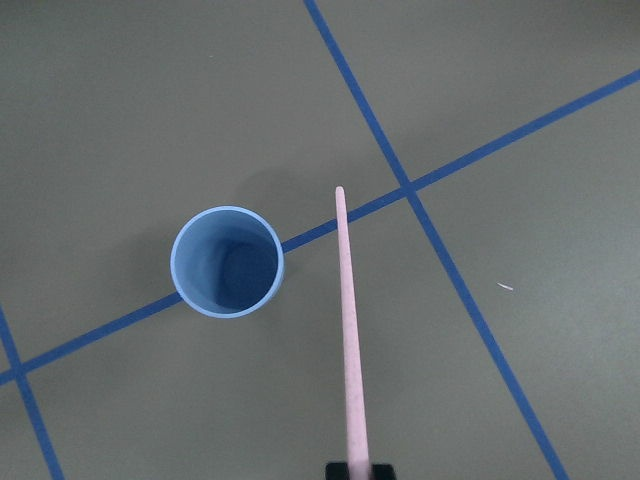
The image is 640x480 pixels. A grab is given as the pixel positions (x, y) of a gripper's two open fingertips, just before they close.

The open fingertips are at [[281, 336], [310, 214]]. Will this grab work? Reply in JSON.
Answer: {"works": false, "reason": "slips"}

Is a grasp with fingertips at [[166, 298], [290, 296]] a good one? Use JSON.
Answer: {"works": true}

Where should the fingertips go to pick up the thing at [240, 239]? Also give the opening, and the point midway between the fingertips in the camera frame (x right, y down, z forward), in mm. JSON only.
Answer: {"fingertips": [[216, 329], [243, 197]], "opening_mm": 90, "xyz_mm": [-62, 16, 312]}

